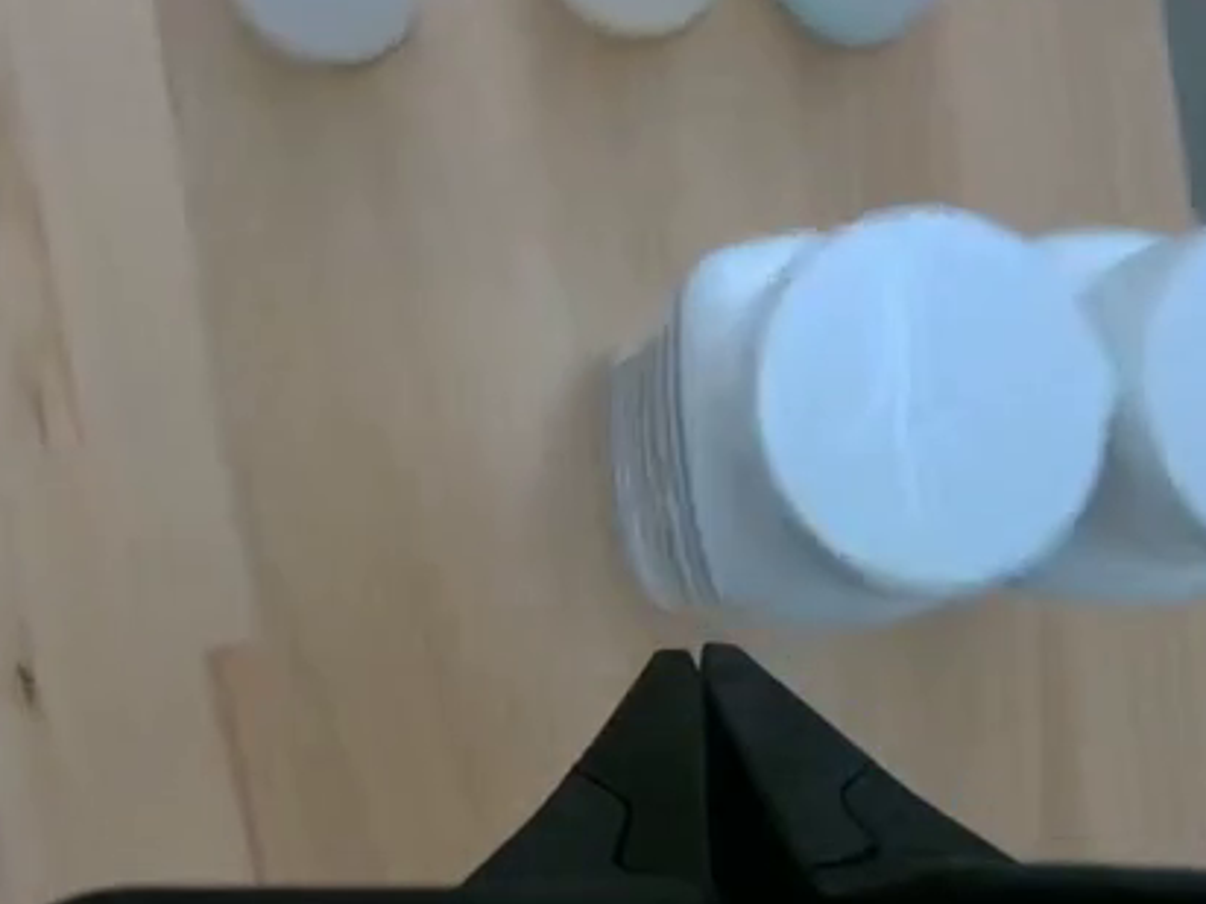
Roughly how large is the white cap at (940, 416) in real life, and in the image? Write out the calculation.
True size ≈ 4.1 cm
Edges: (825, 244), (1036, 561)
Size in the image = √((1036 − 825)² + (561 − 244)²) = 381 px
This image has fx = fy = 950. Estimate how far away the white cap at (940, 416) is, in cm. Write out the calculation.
Distance from the camera = focal length × true size ÷ size in the image = 950 × 4.1 ÷ 381 = 10.2 cm
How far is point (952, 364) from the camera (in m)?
0.100
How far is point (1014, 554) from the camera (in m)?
0.100
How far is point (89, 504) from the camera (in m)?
0.292
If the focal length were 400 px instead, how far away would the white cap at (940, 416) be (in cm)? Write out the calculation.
Distance from the camera = focal length × true size ÷ size in the image = 400 × 4.1 ÷ 381 = 4.3 cm
